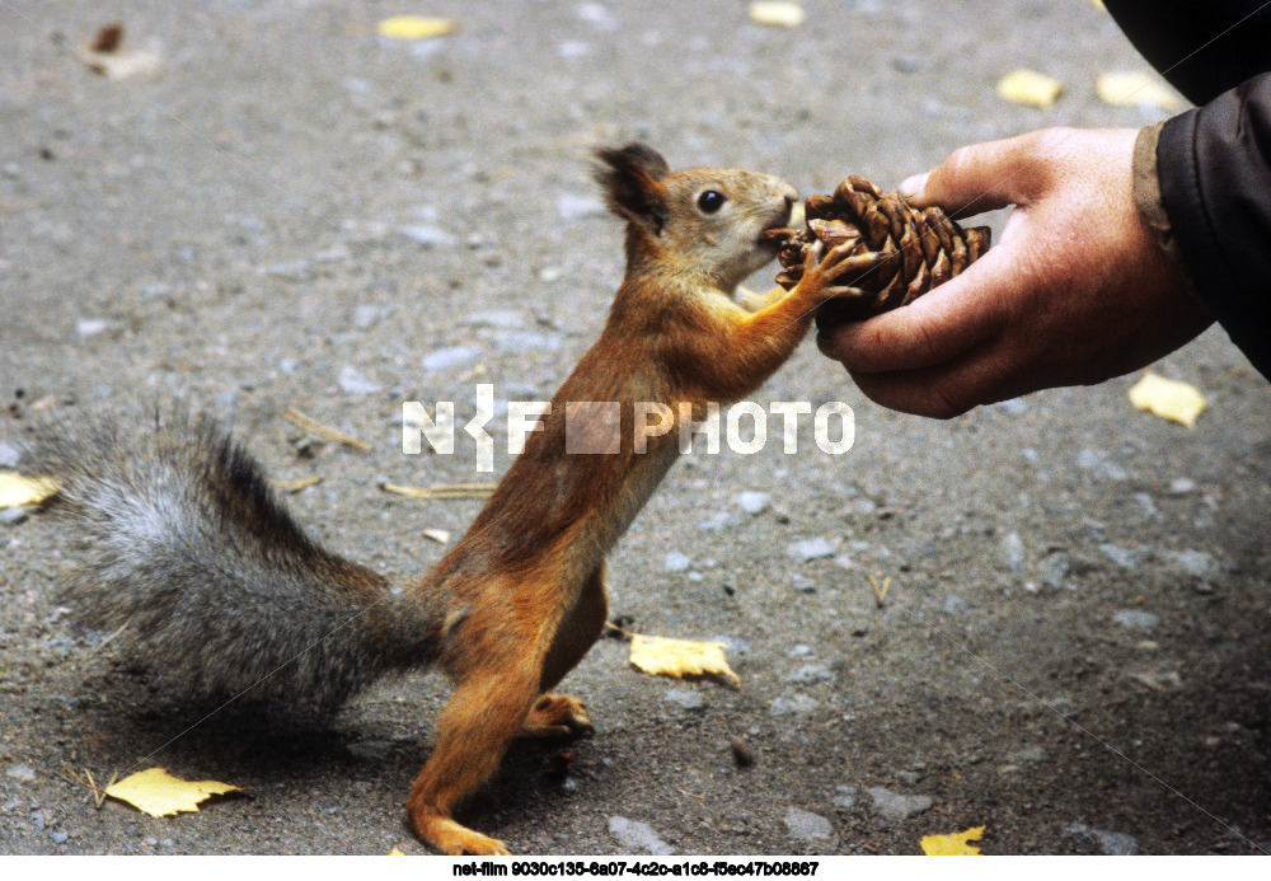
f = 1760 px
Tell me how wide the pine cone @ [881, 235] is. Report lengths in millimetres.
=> My estimate is 46 millimetres.
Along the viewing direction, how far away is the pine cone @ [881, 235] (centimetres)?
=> About 63.3 centimetres.
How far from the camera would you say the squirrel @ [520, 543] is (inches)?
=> Its depth is about 24.7 inches.
